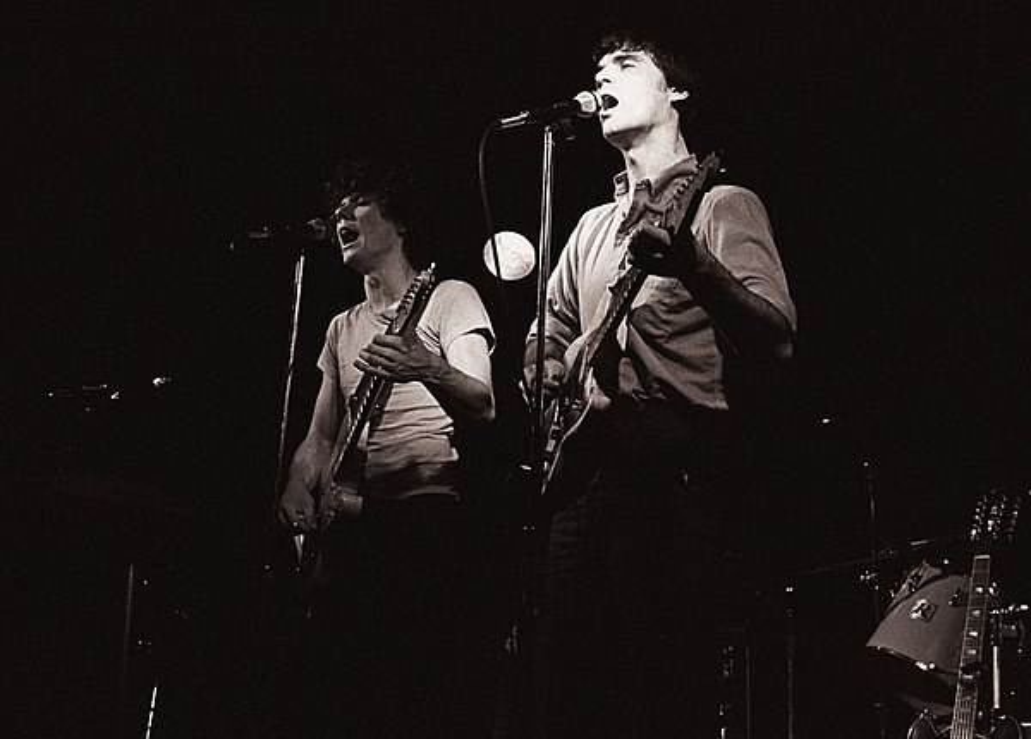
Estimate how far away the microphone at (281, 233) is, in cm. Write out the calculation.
Opposite edges: (229, 246), (332, 228)
Actual span parallel to the image plane ≈ 26.7 cm
Span in pixels = sqrt((332 - 229)^2 + (246 - 228)^2) = 105 px
Focal length ≈ 1270 px
Distance from the camera = focal length * actual span / span in pixels = 1270 * 26.7 / 105 = 322.9 cm
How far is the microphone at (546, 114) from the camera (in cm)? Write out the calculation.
Opposite edges: (502, 129), (606, 95)
Actual span parallel to the image plane ≈ 21.6 cm
Span in pixels = sqrt((606 - 502)^2 + (129 - 95)^2) = 109 px
Distance from the camera = focal length * actual span / span in pixels = 1270 * 21.6 / 109 = 251.7 cm
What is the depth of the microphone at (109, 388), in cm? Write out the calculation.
Opposite edges: (47, 398), (173, 382)
Actual span parallel to the image plane ≈ 30.8 cm
Span in pixels = sqrt((173 - 47)^2 + (398 - 382)^2) = 127 px
Distance from the camera = focal length * actual span / span in pixels = 1270 * 30.8 / 127 = 308.0 cm
